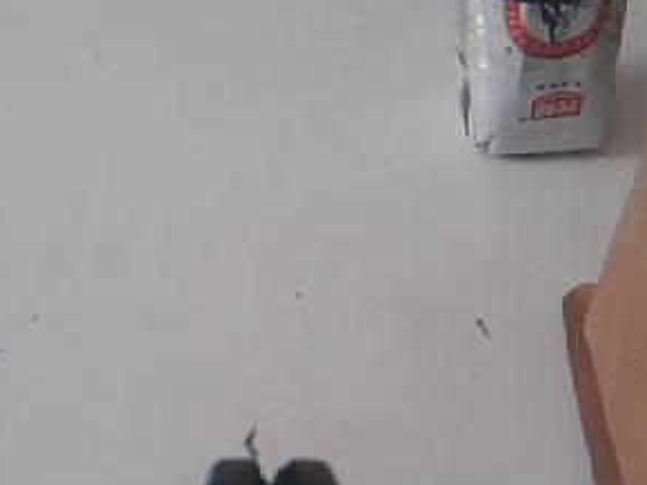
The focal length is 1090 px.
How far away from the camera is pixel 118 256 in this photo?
13.37 inches

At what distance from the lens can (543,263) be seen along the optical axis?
1.096 ft

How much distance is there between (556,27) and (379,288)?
99 millimetres

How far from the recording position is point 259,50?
0.431 meters

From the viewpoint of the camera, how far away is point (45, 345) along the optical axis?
31.1 centimetres

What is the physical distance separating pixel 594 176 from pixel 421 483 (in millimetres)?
137

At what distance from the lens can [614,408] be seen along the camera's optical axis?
0.271 meters

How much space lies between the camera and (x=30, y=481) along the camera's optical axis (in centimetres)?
27.5

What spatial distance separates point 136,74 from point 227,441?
0.608 ft

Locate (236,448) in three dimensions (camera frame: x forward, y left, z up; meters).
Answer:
(0.284, 0.023, -0.054)

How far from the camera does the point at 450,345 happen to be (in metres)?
0.310

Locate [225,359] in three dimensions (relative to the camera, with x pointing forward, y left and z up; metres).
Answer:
(0.307, 0.028, -0.033)

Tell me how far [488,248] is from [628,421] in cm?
9.1

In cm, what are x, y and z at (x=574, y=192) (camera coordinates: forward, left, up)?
(35.9, -8.1, 1.6)

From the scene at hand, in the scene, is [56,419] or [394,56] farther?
[394,56]

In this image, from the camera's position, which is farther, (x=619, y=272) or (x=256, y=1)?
(x=256, y=1)

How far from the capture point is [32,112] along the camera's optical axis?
403 millimetres

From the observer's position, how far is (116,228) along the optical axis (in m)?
0.351

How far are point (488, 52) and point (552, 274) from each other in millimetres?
77

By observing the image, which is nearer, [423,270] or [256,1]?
[423,270]

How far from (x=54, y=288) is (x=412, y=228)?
113mm
